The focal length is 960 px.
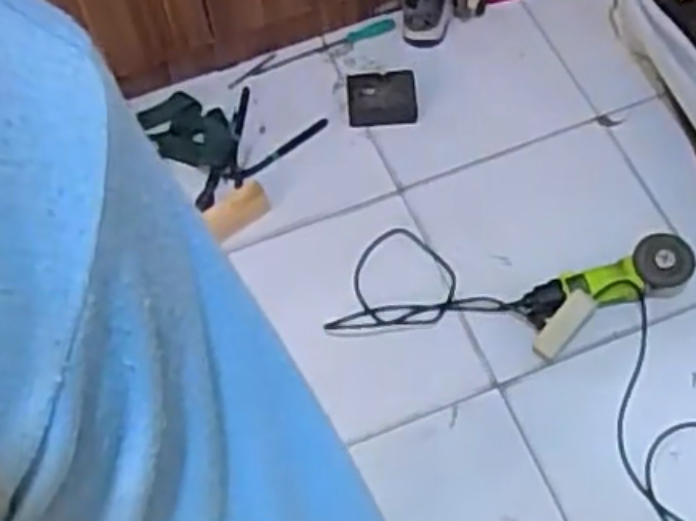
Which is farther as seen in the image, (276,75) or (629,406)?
(276,75)

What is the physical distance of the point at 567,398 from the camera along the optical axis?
4.758 ft

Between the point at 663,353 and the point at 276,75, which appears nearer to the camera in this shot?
the point at 663,353

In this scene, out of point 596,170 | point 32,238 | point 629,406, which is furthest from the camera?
point 596,170

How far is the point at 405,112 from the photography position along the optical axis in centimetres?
168.0

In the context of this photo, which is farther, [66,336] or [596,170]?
[596,170]

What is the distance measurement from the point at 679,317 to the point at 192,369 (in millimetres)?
1395

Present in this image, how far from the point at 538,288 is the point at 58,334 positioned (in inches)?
53.46

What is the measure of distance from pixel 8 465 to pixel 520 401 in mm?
1321

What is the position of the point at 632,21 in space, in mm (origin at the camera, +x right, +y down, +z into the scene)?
(501, -421, 1688)

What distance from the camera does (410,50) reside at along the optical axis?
1.74m

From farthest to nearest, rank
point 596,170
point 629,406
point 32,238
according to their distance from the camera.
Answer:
point 596,170, point 629,406, point 32,238

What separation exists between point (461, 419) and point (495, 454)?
7.2 centimetres

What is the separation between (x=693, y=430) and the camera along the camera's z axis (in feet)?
4.66

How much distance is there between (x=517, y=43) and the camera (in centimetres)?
178.8

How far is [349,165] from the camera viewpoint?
1.64 metres

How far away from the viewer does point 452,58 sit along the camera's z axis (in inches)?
68.06

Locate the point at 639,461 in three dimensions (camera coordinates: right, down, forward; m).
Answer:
(0.428, 0.295, 1.411)

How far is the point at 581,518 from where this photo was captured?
54.23 inches

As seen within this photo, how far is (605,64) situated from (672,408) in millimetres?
636

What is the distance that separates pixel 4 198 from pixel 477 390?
1.34 meters

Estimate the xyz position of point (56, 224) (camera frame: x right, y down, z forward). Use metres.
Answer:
(-0.054, -0.007, 0.176)

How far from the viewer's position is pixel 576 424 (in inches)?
56.57
